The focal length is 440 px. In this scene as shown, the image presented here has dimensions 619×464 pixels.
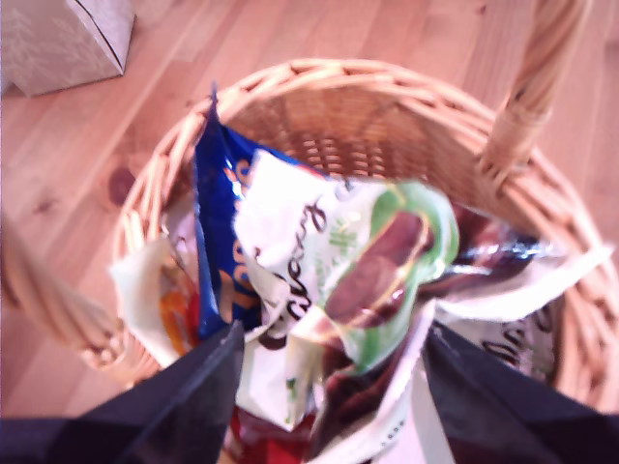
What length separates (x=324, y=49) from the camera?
397 millimetres

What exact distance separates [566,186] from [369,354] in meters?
0.103

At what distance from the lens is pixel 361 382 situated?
12.1 cm

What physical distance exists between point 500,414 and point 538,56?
0.099 m

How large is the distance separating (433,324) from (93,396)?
263mm

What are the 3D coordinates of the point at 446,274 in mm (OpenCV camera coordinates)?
(37, 11, 126)

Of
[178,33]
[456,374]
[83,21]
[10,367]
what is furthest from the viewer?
[178,33]

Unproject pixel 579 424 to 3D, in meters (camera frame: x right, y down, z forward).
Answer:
(0.038, 0.027, 0.063)

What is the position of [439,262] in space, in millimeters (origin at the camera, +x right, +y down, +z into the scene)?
(35, 7, 125)

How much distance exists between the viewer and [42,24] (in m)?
0.387

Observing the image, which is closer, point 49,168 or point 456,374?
point 456,374

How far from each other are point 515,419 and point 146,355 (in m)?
0.121

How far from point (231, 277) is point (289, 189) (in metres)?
0.042

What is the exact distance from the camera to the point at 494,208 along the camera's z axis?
0.182 meters

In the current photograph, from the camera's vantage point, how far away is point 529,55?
0.421 feet

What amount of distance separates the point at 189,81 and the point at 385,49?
0.185 metres

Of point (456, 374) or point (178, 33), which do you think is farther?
point (178, 33)

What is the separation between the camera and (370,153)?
239mm

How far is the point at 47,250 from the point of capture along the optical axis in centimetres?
36.0

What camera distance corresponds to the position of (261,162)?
181 millimetres

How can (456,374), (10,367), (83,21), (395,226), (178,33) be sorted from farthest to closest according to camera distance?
1. (178,33)
2. (83,21)
3. (10,367)
4. (395,226)
5. (456,374)

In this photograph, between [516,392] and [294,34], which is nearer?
[516,392]

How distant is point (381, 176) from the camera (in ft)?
0.819
